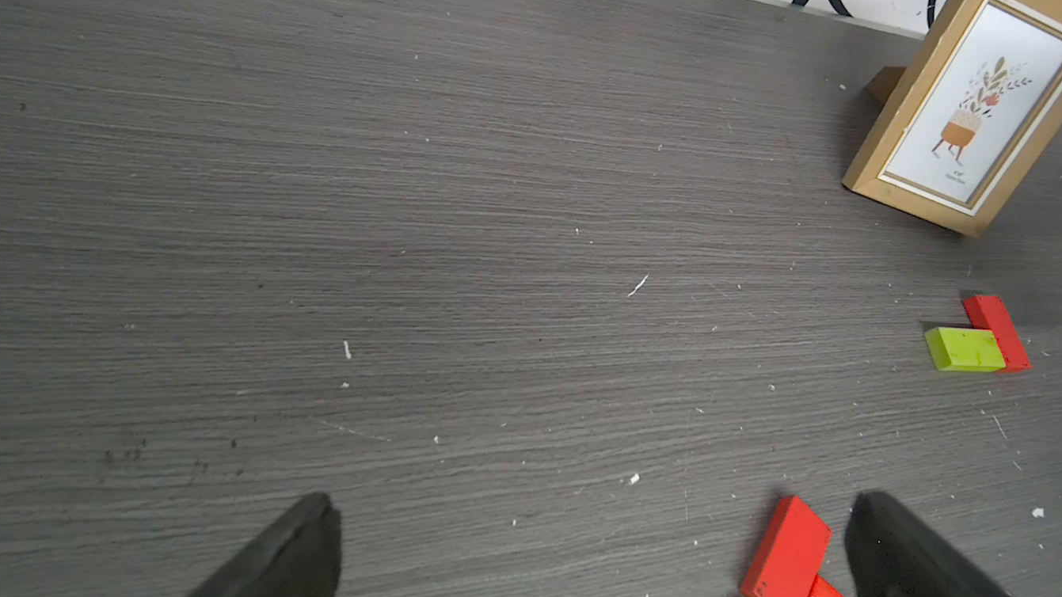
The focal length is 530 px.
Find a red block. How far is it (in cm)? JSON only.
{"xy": [785, 567], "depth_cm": 29.7}
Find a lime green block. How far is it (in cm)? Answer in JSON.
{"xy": [964, 349], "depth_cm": 42.0}
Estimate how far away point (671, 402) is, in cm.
33.9
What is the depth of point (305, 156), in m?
0.34
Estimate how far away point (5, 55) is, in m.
0.32
